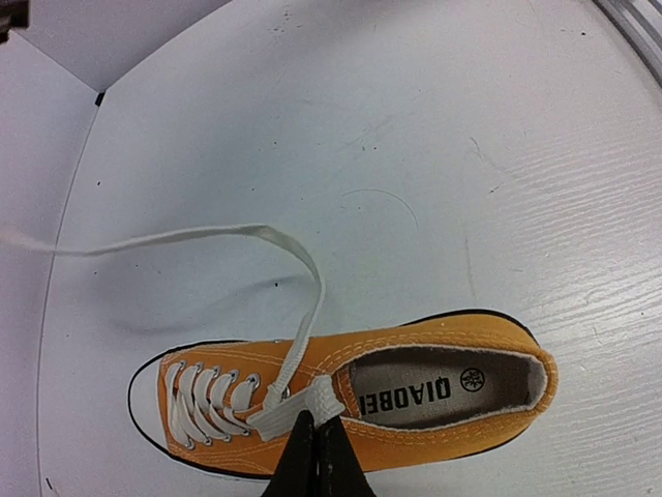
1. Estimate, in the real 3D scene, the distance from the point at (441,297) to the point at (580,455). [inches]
4.5
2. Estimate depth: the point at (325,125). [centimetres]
25.3
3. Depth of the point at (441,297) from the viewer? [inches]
7.0
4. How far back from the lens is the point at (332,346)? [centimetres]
12.9
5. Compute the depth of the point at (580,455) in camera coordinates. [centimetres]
11.6
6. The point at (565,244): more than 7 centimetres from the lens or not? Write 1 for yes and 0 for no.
1
